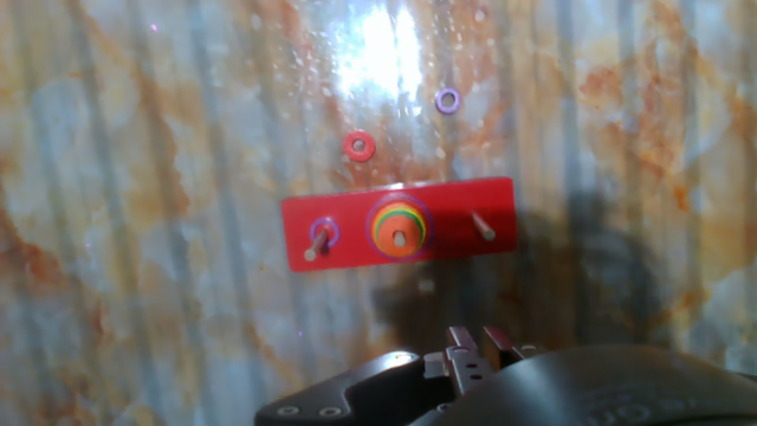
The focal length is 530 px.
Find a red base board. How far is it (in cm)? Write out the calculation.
Pixel: (481, 195)
Opposite edges: (285, 234), (514, 214)
Span in pixels = sqrt((514 - 285)**2 + (234 - 214)**2) = 230 px
Real span ~ 18.0 cm
Distance from the camera = focal length * real span / span in pixels = 530 * 18.0 / 230 = 41.5 cm
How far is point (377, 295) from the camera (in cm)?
43.4
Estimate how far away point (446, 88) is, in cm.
40.1
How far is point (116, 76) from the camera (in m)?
0.410
